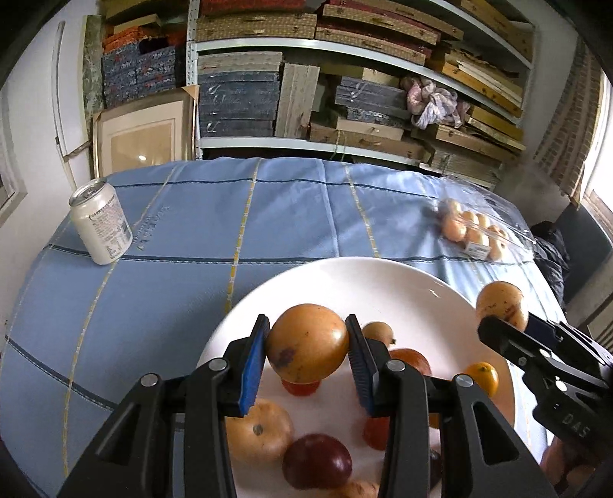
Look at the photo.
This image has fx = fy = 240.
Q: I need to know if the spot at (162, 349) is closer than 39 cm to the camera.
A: Yes
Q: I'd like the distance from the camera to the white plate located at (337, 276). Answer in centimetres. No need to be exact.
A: 21 cm
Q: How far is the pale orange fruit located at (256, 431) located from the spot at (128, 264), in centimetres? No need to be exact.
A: 23 cm
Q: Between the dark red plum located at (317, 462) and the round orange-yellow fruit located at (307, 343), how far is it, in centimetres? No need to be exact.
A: 7 cm
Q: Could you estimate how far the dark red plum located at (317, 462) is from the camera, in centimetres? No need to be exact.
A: 9 cm
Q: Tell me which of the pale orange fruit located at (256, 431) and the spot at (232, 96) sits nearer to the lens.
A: The pale orange fruit located at (256, 431)
